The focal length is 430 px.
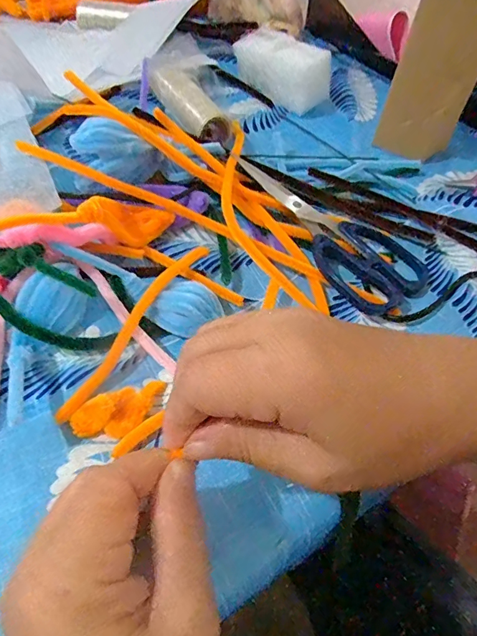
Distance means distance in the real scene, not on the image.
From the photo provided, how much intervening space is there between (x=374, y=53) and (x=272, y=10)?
0.139 metres

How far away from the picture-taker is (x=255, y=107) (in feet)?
1.523

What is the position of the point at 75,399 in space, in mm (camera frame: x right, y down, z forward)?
(-86, 43, 229)

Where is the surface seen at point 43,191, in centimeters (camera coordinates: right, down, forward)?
(-14.1, -9.1, 31.3)

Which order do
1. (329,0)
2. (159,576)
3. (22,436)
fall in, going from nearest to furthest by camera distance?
(159,576)
(22,436)
(329,0)

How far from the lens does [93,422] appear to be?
228 millimetres

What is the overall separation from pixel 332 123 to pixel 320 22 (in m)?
0.213

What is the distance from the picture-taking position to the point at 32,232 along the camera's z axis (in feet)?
0.870

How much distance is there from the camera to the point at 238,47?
18.61 inches

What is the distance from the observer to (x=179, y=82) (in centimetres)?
42.4

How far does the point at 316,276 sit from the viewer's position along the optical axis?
0.301 m

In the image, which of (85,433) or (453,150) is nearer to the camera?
(85,433)

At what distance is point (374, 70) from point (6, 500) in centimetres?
57.2

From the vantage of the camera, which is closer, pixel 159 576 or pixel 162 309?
pixel 159 576

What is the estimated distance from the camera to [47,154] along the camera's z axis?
31.9cm

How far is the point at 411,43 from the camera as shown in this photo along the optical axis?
36.4 cm

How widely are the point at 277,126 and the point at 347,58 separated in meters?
0.198

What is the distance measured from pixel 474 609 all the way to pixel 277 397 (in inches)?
14.74

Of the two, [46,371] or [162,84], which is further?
[162,84]

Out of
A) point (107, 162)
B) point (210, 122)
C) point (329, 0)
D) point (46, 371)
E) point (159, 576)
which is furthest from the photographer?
point (329, 0)

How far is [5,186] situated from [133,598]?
297 millimetres

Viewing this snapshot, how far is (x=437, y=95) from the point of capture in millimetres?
380

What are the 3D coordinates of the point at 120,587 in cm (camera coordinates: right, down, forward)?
(-3.6, 8.3, 13.4)
